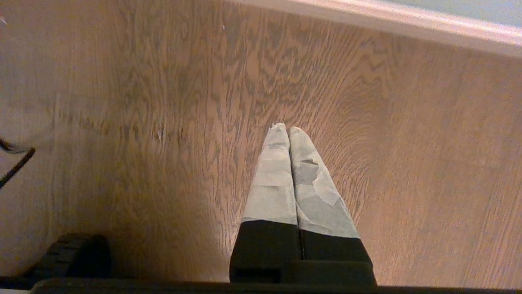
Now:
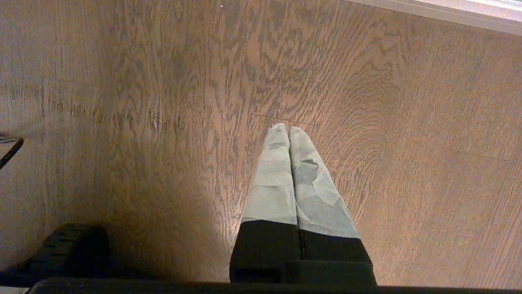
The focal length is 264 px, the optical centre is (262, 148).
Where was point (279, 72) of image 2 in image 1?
[276, 86]
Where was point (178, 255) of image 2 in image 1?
[178, 264]
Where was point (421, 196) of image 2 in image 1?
[414, 204]
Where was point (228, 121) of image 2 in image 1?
[229, 132]
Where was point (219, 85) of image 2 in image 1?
[220, 98]
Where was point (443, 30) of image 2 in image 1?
[427, 48]
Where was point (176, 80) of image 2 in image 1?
[180, 94]
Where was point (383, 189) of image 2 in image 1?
[378, 197]
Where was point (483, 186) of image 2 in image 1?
[473, 194]
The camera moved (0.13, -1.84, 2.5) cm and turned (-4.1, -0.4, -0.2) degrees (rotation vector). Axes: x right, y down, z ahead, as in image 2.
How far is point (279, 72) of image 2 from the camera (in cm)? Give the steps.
Match in image 1: (276, 86)
Lens distortion: small
Without the rotation = (276, 86) rotated by (4.1, 0.4, 0.2) degrees = (278, 66)
Parallax in y = 66 − 72 = -6 px, too small to triangulate
Estimated depth ≈ 46.7 cm
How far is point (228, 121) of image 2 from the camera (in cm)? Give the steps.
Match in image 1: (229, 132)
Lens distortion: small
Without the rotation = (229, 132) rotated by (4.1, 0.4, 0.2) degrees = (231, 113)
Parallax in y = 113 − 121 = -8 px, too small to triangulate
Estimated depth ≈ 49.0 cm
